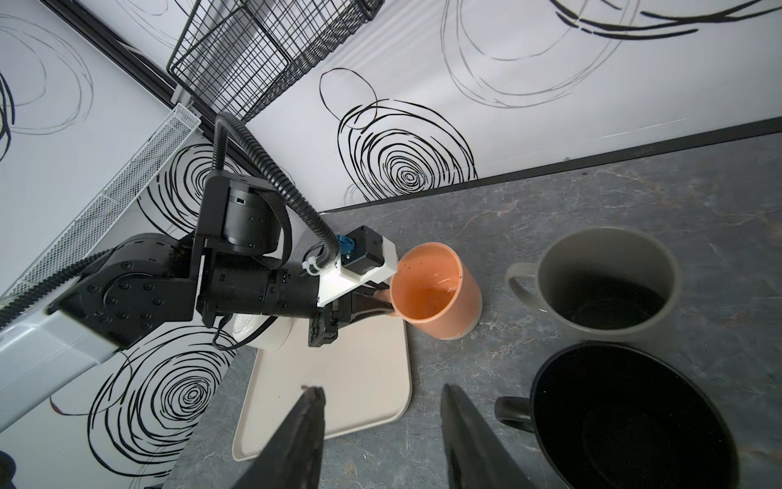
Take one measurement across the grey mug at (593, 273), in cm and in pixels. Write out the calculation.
Physical size ≈ 8.1 cm
Edges: (589, 340), (596, 227)
Size in the image = √((596 - 589)² + (340 - 227)²) = 113 px
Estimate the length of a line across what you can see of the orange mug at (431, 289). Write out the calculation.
Physical size ≈ 11.3 cm
Edges: (406, 254), (464, 335)
Size in the image = √((464 - 406)² + (335 - 254)²) = 100 px
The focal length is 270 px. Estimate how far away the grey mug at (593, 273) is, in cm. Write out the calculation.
Depth = focal length · physical size / size in the image = 270 · 8.1 / 113 = 19.4 cm
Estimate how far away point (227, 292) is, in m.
0.249
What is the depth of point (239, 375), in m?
0.626
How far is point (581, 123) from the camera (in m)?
0.370
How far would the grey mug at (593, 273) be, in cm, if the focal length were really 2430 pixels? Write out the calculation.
Depth = focal length · physical size / size in the image = 2430 · 8.1 / 113 = 174.2 cm
